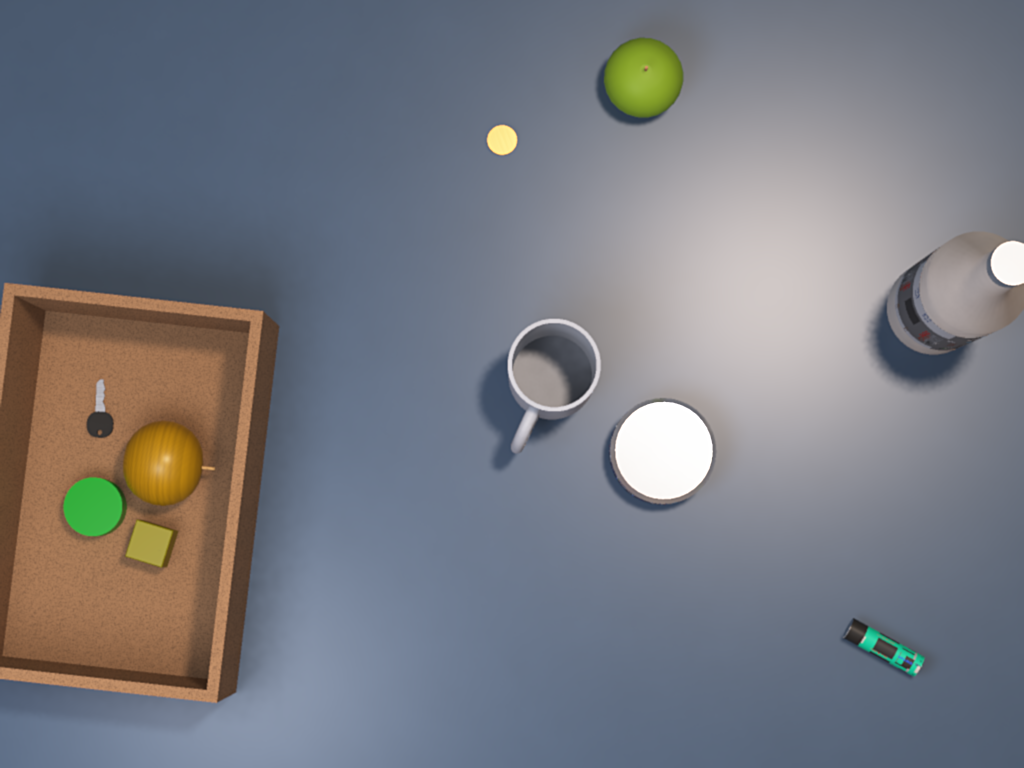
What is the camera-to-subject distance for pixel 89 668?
181.4cm

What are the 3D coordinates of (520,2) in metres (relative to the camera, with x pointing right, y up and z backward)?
(0.007, 0.316, -1.885)

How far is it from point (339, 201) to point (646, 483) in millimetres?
343

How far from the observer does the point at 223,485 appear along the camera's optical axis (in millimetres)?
1854

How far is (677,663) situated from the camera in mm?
1847

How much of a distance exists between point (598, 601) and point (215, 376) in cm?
36.2

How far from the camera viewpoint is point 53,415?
185.9 cm

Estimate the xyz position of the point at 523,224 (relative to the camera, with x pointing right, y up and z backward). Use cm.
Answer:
(0.9, 13.1, -187.2)

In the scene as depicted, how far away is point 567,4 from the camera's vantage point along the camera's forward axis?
188.5 centimetres

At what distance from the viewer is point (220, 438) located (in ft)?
6.092

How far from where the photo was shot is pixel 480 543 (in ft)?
6.081

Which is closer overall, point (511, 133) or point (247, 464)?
point (247, 464)

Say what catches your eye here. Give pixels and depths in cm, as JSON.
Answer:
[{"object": "key", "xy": [100, 415], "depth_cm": 185.5}, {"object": "cap", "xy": [95, 507], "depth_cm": 183.1}]

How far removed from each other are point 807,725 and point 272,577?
1.476 feet

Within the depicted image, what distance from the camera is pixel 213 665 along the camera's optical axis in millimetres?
1728

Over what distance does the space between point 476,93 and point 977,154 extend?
416 mm

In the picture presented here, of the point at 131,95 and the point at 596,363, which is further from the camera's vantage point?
the point at 131,95
